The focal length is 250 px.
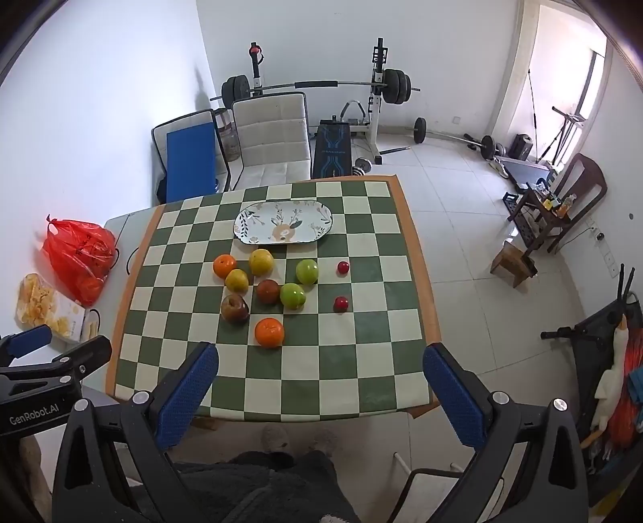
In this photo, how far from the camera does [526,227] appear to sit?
158.1 centimetres

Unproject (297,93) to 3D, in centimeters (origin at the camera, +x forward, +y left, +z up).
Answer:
(101.0, 11.1, 90.4)

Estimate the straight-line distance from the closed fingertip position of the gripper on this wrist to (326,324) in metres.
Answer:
0.42

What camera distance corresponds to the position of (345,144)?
180.3cm

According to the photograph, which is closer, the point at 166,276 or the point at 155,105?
the point at 166,276

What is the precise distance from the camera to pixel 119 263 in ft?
2.12

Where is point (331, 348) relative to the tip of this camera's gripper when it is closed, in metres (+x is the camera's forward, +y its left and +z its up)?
(0.382, -0.024, -0.124)

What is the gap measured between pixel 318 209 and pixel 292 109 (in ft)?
2.55

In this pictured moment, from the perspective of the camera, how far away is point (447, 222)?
5.302ft

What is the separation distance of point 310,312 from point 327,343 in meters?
0.08

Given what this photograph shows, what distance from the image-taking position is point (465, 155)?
6.973 feet

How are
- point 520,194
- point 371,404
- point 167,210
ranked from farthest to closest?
point 520,194 > point 167,210 > point 371,404

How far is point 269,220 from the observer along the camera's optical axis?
0.69m

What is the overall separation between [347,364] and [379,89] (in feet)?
6.71

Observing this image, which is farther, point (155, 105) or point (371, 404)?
point (155, 105)

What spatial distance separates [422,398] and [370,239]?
0.42 m

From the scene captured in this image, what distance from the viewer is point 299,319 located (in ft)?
1.79

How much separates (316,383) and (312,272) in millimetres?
242

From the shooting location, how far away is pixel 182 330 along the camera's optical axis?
0.54 m

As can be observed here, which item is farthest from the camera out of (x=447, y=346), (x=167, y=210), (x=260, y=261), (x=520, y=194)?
(x=520, y=194)

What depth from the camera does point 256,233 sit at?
664 millimetres

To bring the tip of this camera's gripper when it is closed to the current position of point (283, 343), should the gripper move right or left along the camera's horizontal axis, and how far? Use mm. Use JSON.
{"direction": "left", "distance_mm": 80}

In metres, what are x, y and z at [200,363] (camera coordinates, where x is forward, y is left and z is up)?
(0.096, 0.053, -0.040)

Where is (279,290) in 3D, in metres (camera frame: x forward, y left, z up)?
(0.548, 0.090, -0.039)

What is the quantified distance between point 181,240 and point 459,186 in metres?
2.13

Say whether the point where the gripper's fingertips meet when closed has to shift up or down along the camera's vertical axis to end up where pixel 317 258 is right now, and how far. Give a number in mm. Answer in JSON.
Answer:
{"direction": "up", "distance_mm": 73}

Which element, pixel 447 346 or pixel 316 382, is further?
pixel 447 346
